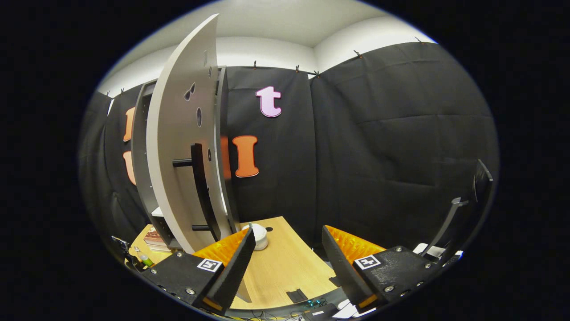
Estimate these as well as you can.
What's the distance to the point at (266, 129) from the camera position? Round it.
approximately 102 centimetres
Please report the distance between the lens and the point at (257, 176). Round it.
approximately 102 centimetres
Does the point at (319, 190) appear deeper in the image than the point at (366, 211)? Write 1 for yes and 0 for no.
1
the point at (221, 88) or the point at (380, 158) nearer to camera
the point at (221, 88)
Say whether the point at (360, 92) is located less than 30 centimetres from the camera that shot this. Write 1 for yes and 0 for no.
0
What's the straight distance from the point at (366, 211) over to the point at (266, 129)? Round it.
approximately 94 centimetres
